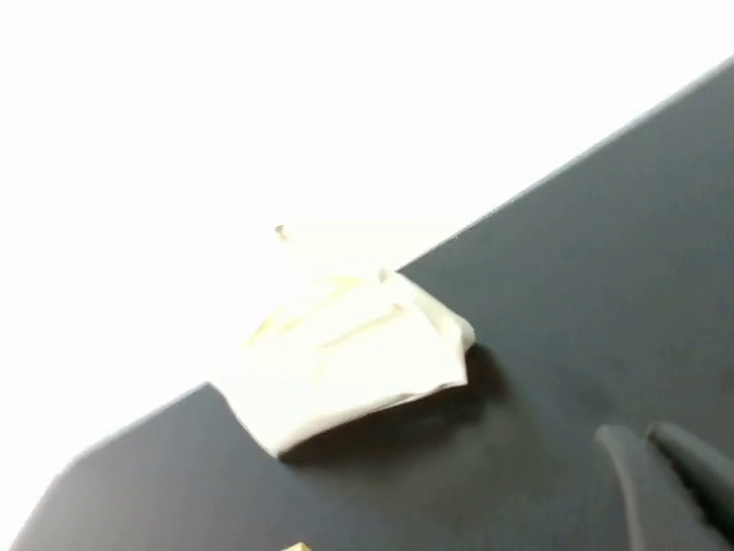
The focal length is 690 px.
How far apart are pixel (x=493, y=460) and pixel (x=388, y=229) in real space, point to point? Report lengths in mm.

Approx. 314 millimetres.

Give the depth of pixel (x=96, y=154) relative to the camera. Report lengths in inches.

Approx. 26.4 inches.

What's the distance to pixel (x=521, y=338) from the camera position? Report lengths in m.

Approx. 0.475 metres.

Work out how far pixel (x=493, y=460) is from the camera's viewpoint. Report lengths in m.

Approx. 0.413 metres.

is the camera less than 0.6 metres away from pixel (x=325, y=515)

Yes.

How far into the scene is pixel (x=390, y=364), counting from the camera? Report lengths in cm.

Approx. 47.8 centimetres.

